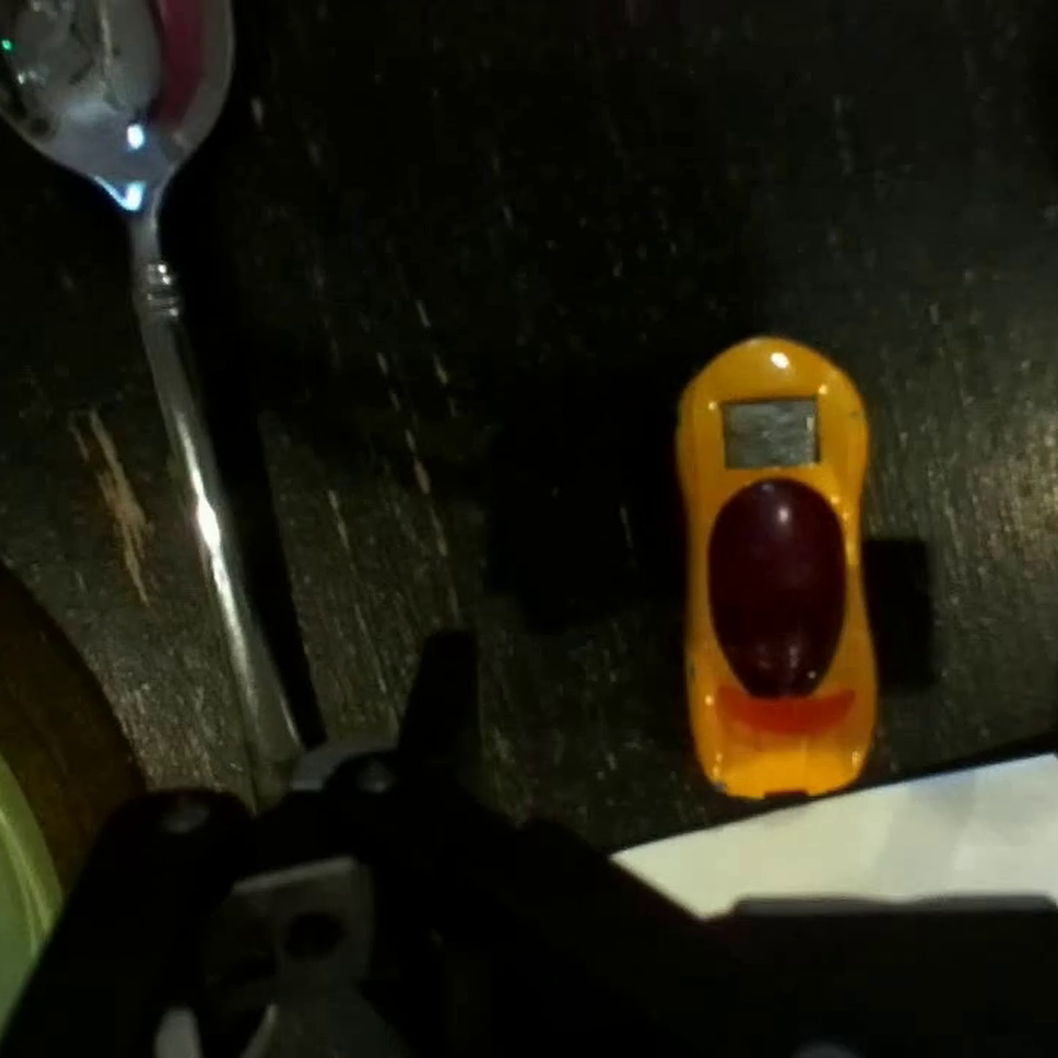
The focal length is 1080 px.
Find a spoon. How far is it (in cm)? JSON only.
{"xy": [102, 71], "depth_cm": 15.7}
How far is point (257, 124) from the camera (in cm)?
17.0
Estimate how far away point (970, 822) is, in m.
0.193
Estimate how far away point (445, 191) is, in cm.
17.2
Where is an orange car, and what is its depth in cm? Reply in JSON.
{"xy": [775, 431], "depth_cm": 16.4}
